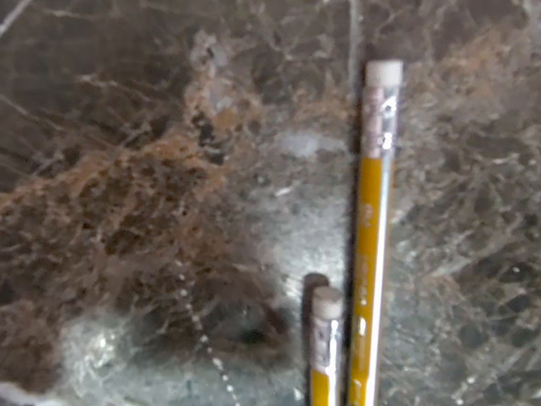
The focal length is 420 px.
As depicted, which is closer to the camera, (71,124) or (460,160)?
(71,124)

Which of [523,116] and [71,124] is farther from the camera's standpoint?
[523,116]

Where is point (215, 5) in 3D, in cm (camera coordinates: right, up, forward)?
(-1.2, 3.9, 8.7)

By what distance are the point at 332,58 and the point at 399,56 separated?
1.6 cm

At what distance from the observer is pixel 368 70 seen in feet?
0.32

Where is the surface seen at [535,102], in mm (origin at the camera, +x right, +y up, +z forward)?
(62, 23, 116)

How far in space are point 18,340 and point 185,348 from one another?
0.134 ft

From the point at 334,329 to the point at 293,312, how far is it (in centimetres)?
1.0

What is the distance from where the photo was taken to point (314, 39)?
95mm

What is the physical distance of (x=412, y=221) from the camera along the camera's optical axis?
11.5cm

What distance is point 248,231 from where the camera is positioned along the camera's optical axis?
103 millimetres

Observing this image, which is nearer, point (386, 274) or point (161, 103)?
point (161, 103)

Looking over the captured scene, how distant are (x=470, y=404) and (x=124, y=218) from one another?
115 mm

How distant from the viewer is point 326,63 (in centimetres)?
9.7

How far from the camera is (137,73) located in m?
0.09

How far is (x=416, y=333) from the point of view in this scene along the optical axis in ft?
0.41

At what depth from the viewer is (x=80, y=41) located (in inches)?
3.15

